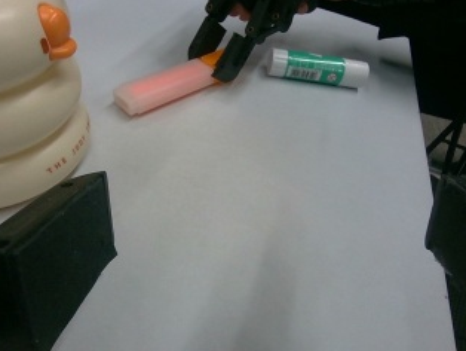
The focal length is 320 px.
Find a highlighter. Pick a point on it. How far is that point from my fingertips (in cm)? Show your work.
Where the fingertips would meet: at (266, 194), depth ≈ 11.4 cm
Highlighter: at (147, 92), depth ≈ 23.5 cm
Ahead = object depth − fingertip depth = 23.5 − 11.4 = 12.1 cm
Right of the fingertips ≈ -7.6 cm
Down from the fingertips ≈ -6.6 cm
Straight-line distance = √(ahead² + right² + down²) = √(12.1² + (-7.6)² + (-6.6)²) = 15.7 cm
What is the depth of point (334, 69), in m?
0.307
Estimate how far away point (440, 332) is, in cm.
16.6
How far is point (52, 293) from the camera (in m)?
0.066
